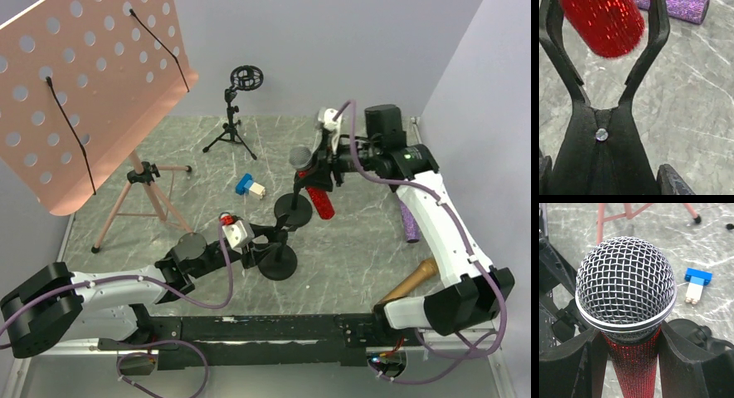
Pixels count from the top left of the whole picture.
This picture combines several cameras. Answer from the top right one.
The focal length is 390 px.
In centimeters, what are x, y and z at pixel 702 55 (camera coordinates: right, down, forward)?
(8.3, -5.3, 50.6)

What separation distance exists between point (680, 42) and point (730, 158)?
19.6cm

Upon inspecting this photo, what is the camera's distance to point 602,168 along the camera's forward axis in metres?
0.123

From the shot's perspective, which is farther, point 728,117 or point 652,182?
point 728,117

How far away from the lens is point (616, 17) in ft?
0.675

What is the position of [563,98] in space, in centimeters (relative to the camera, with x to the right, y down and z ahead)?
(-8.4, 0.1, 44.6)

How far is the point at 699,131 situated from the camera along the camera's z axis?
410mm

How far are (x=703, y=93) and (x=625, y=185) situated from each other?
34.4 centimetres

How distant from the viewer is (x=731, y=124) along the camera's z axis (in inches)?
16.51

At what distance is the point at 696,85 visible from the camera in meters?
0.465

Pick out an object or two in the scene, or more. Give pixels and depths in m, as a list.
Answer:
- black clip stand [602,150]: 0.123 m

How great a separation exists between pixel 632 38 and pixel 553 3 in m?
0.098

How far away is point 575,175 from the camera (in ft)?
0.396

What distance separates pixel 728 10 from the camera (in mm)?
583

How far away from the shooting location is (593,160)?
122 millimetres

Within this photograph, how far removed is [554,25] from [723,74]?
0.376 m
